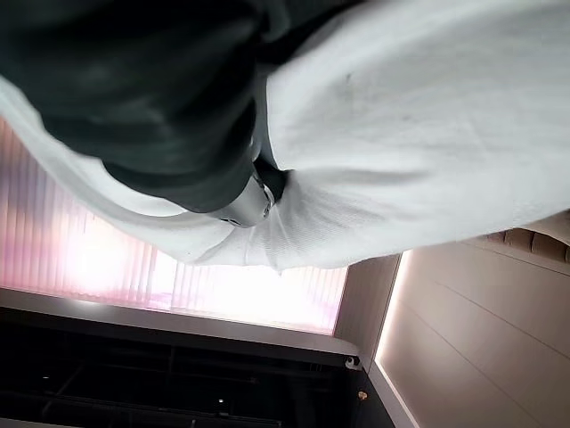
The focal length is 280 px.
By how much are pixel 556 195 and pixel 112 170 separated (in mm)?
158

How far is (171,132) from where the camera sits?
70 millimetres

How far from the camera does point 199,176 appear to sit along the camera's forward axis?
87 millimetres

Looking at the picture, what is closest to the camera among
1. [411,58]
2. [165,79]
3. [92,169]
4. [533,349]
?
[165,79]

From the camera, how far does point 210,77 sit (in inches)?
2.66

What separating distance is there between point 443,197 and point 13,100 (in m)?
0.151

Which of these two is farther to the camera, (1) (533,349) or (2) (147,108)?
(1) (533,349)

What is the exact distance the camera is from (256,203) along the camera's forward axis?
0.116m

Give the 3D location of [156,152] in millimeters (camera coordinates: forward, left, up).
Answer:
(75, 31, 20)

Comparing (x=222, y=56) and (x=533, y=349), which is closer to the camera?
(x=222, y=56)

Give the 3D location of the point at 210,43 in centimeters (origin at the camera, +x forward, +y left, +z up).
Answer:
(6.3, 1.4, 4.1)

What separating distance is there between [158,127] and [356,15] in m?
0.063

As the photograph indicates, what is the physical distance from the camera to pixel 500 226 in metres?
0.114

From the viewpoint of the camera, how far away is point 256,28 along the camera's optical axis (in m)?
0.069

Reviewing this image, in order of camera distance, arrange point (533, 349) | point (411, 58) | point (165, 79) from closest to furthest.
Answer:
point (165, 79) < point (411, 58) < point (533, 349)

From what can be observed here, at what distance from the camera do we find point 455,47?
3.28 inches

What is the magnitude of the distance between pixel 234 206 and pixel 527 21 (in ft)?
0.348

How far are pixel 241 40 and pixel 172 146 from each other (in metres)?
0.031

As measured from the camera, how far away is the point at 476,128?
94 mm

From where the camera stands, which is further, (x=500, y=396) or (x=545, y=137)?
(x=500, y=396)

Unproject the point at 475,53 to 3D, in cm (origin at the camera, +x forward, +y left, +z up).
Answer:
(8.5, -6.1, 5.2)

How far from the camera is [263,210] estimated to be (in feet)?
0.401
